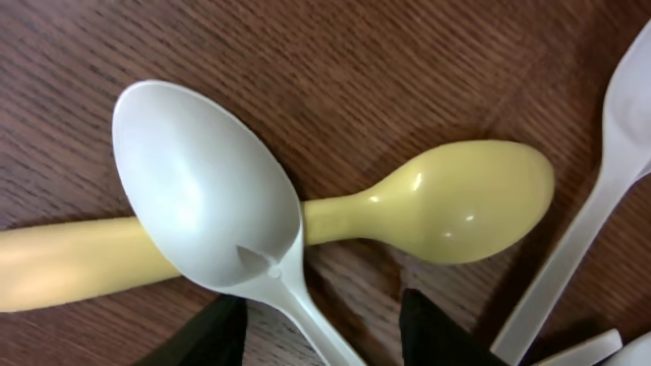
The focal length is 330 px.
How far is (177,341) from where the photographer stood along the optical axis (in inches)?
2.46

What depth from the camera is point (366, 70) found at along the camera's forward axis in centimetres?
8.6

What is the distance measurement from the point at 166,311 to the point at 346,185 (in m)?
0.064

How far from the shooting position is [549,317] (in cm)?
11.1

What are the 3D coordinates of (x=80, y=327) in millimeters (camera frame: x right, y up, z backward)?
(-69, -42, -94)

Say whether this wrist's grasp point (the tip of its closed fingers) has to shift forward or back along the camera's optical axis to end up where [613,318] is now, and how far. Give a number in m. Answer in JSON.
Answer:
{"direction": "forward", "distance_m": 0.019}

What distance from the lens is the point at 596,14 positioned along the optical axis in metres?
0.089

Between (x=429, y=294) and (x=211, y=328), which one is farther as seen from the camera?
(x=429, y=294)

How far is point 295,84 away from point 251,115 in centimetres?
1.4

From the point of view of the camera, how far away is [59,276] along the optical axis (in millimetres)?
83

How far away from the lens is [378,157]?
92 mm

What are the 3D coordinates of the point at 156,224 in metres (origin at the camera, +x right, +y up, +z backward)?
(-0.040, -0.010, -0.079)

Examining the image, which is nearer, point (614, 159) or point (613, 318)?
point (614, 159)

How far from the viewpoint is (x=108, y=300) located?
0.304 ft

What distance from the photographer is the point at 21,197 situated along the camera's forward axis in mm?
84

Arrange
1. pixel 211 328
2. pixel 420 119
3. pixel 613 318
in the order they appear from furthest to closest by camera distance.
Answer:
1. pixel 613 318
2. pixel 420 119
3. pixel 211 328

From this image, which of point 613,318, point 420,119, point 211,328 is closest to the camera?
point 211,328

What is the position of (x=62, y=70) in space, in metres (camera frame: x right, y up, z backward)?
(-0.062, 0.027, -0.078)

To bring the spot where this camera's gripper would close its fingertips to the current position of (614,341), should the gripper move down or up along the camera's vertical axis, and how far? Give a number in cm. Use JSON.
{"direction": "down", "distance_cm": 1.8}

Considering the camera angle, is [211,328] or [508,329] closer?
[211,328]

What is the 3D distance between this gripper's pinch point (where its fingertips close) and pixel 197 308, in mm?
36

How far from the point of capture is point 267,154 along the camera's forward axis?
8.5 cm

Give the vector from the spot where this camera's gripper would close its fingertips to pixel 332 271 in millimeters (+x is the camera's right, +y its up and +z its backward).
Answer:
(3, 8, -3)

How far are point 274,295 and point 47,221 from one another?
0.206 feet

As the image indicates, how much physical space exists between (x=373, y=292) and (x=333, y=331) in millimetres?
17
